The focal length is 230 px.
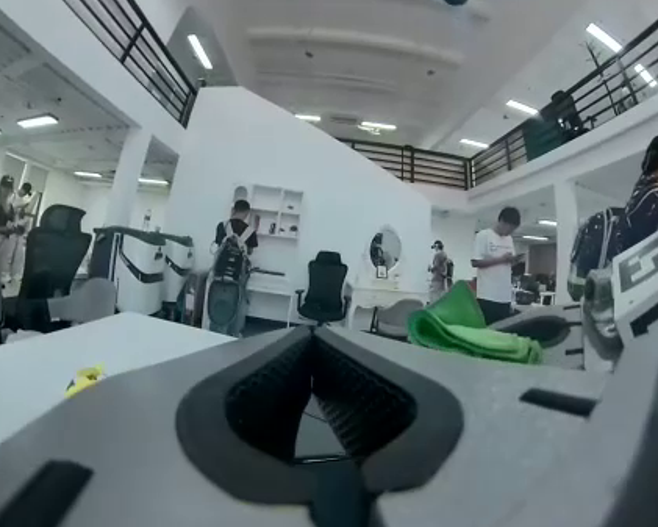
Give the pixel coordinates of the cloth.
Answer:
(469,335)

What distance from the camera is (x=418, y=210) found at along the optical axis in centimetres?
319.0

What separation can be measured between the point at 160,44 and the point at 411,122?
729.8cm

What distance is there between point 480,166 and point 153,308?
6.392m

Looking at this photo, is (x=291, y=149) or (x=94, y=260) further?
(x=291, y=149)

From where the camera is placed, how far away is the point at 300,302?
2817mm

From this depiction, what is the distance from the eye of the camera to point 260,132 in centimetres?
289.3

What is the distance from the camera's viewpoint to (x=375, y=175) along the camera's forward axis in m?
3.117

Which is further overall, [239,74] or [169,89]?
[239,74]

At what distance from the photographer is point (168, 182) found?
4.275 m

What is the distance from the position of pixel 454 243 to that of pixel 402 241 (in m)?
3.569

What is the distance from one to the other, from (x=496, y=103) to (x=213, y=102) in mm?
6932

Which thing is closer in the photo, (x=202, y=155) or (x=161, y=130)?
(x=161, y=130)

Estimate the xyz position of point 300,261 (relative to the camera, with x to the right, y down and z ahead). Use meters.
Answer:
(-0.359, -0.015, 3.032)

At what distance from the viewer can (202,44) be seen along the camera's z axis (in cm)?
324.7

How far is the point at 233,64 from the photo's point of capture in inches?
143.06

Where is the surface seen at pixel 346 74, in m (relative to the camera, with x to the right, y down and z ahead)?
(0.561, -4.887, 4.916)

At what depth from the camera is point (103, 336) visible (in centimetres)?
54.9
